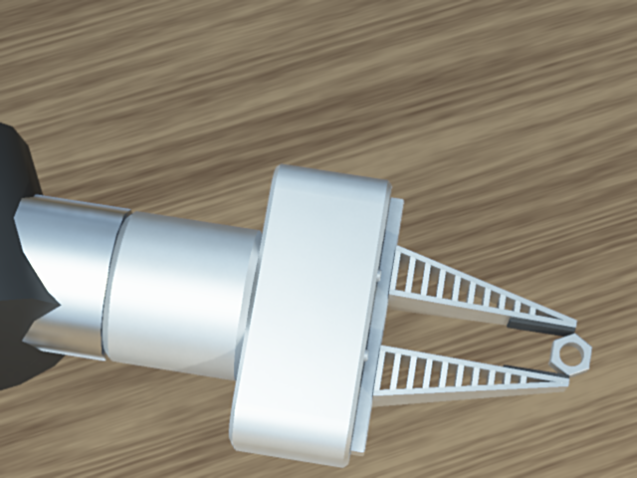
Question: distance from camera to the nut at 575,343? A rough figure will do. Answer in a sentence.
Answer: The range from the camera to the nut at 575,343 is 0.72 metres.

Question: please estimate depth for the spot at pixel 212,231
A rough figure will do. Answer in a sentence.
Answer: By my estimate, the spot at pixel 212,231 is 0.72 metres from the camera.

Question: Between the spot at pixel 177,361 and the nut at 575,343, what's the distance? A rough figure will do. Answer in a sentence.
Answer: The actual distance between the spot at pixel 177,361 and the nut at 575,343 is close to 0.17 metres.

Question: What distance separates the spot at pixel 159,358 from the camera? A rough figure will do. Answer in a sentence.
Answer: Looking through the camera, the spot at pixel 159,358 is about 0.71 metres away.

